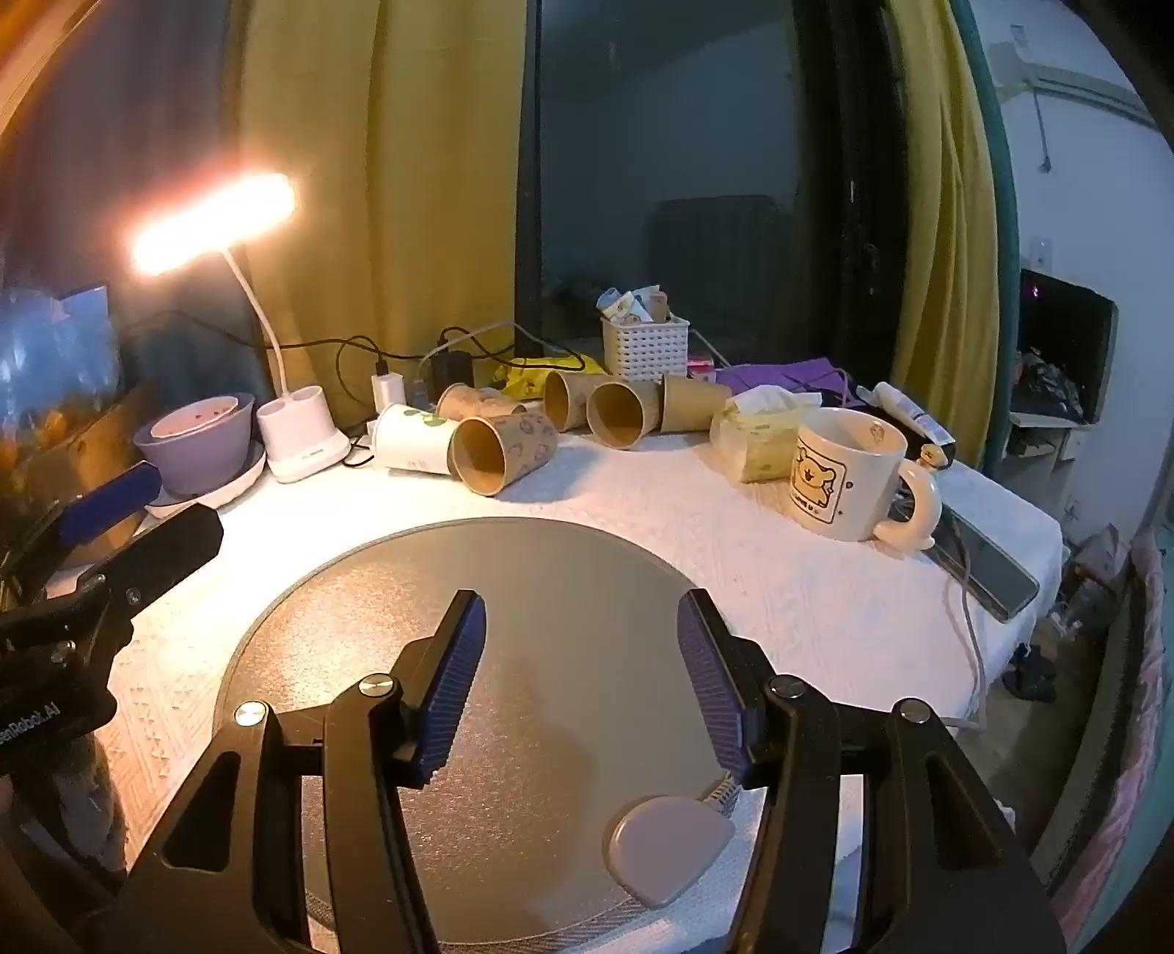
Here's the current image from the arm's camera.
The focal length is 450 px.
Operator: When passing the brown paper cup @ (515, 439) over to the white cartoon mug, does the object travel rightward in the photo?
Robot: yes
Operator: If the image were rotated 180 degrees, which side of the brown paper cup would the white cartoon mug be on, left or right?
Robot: left
